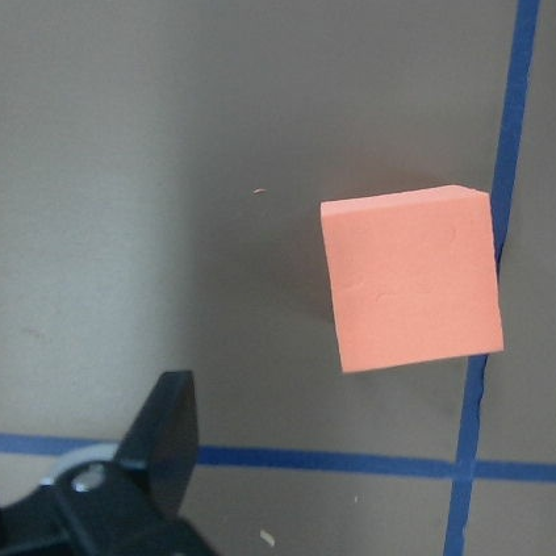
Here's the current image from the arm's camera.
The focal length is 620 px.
**Question:** Would the gripper still be short of the orange block after advancing 0.2m in the direction it points? True or false?
**Answer:** False.

**Question:** Does the end effector need a leftward or rightward shift to align with the orange block?
**Answer:** Right.

